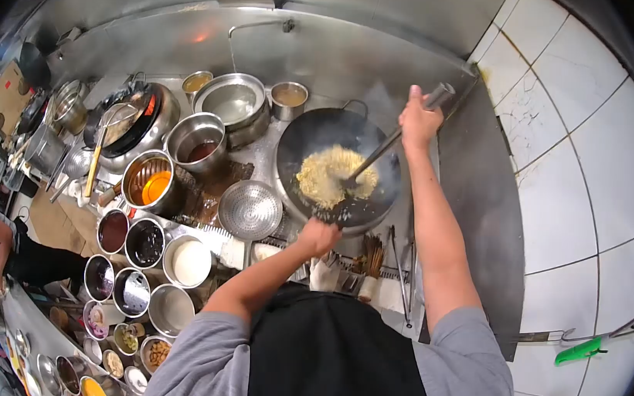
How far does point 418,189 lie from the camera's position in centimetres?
42.0

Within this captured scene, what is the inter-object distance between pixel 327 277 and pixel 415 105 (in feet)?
1.81

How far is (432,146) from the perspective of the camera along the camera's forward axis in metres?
1.04

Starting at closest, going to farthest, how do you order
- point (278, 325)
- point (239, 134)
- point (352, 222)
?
point (278, 325)
point (352, 222)
point (239, 134)

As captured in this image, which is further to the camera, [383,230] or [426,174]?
[383,230]

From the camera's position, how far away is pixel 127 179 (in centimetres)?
66.0

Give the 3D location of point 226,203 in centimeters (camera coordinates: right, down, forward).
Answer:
(-32.7, 1.7, 81.7)

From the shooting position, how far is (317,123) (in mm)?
802

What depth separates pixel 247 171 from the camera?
37.58 inches

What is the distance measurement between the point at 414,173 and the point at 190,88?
3.635 feet

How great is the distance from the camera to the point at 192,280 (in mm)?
634

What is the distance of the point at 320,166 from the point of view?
836 mm

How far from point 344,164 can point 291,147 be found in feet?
0.74

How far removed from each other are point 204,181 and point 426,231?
80.7 cm

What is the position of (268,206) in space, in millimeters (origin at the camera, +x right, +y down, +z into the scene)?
(-181, 32, 867)

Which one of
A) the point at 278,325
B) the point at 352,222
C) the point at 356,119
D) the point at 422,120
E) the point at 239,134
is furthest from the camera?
the point at 239,134

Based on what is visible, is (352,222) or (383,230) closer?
(352,222)

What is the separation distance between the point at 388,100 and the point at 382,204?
0.39 metres

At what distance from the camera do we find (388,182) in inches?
31.71

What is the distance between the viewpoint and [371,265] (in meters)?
0.79

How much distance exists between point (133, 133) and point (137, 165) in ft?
0.83

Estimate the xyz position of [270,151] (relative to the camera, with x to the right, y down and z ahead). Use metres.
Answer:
(-0.194, -0.197, 0.983)
